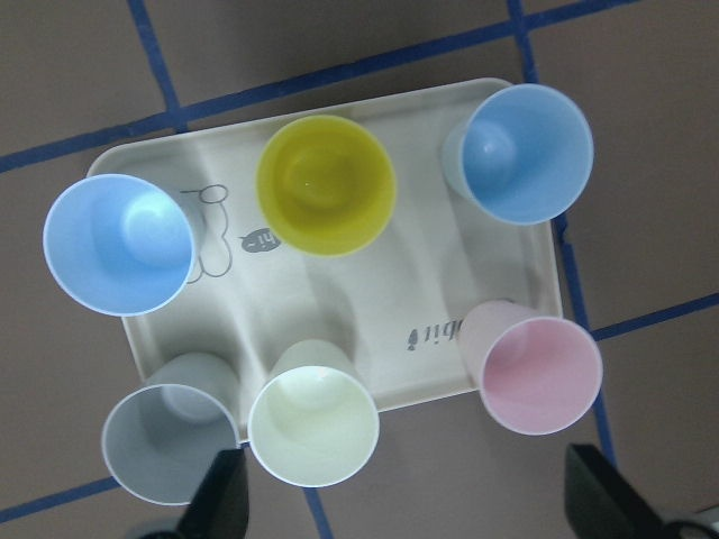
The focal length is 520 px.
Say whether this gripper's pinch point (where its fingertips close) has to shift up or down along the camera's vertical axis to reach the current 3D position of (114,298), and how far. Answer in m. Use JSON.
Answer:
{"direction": "up", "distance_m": 0.042}

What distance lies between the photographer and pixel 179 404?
375mm

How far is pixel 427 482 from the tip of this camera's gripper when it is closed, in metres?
0.279

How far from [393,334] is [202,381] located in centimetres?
14.0

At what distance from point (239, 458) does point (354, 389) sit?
0.215 m

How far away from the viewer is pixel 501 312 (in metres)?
0.344

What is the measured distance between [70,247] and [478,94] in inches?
10.72

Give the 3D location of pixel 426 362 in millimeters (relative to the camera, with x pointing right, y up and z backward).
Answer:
(48, -68, -391)

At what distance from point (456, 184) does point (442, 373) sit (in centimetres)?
15.0

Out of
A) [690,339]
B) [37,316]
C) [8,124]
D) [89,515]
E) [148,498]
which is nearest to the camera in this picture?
[148,498]

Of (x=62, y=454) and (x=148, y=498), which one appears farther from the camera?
(x=62, y=454)

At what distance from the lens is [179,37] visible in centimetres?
33.3

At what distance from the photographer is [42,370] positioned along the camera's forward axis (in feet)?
1.198

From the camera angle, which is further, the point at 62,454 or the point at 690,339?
the point at 690,339

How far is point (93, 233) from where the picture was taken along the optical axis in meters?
0.315

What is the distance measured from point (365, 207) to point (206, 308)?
14.0 centimetres

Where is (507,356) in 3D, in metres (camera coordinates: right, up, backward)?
(0.103, -0.061, -0.373)

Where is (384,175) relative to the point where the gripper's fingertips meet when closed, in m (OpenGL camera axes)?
(0.000, 0.110, -0.125)

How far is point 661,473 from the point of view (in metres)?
0.437

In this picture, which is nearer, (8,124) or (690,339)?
(8,124)

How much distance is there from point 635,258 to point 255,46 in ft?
1.034

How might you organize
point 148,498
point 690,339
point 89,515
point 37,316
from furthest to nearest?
point 690,339 → point 89,515 → point 37,316 → point 148,498

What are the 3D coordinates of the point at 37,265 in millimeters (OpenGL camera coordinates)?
(-220, 4, -351)

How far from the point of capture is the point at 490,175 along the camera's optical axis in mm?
354

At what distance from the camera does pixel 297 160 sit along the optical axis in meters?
0.336

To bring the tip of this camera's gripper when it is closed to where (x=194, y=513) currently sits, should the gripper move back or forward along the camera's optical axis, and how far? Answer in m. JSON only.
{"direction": "back", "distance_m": 0.047}

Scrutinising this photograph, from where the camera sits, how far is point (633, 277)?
0.400 m
